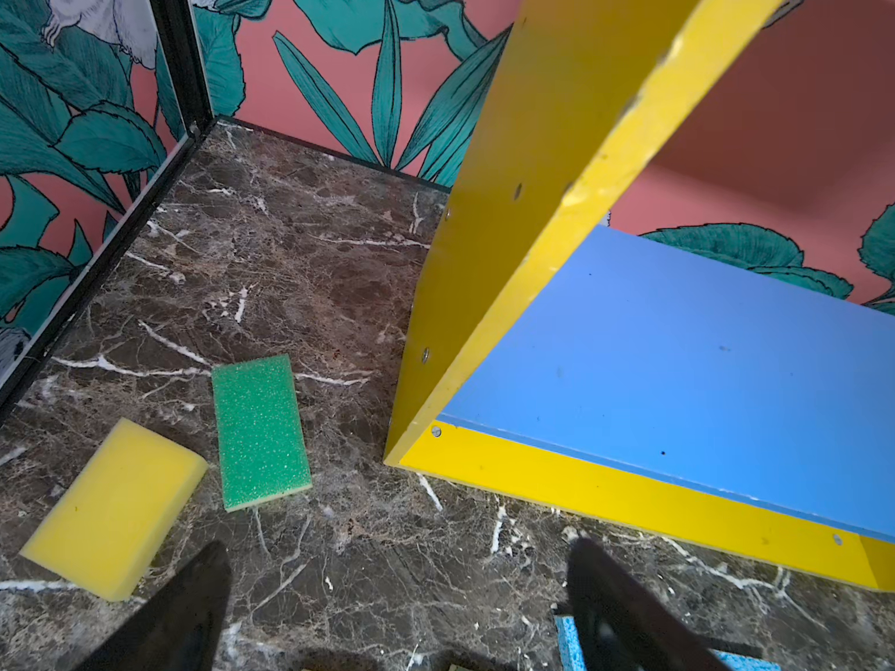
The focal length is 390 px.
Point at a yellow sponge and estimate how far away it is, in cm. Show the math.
Position in the image: (99, 538)
Opposite edges: (72, 483), (164, 537)
Apparent size = √((164 - 72)² + (537 - 483)²) = 107 px
Physical size ≈ 7.5 cm
Distance from the camera = focal length × physical size / apparent size = 390 × 7.5 / 107 = 27.3 cm
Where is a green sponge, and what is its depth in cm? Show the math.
Position in the image: (265, 468)
Opposite edges: (244, 362), (268, 499)
Apparent size = √((268 - 244)² + (499 - 362)²) = 139 px
Physical size ≈ 11.4 cm
Distance from the camera = focal length × physical size / apparent size = 390 × 11.4 / 139 = 32.0 cm
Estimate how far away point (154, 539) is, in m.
0.286
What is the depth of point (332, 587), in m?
0.310
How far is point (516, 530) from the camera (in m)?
0.356
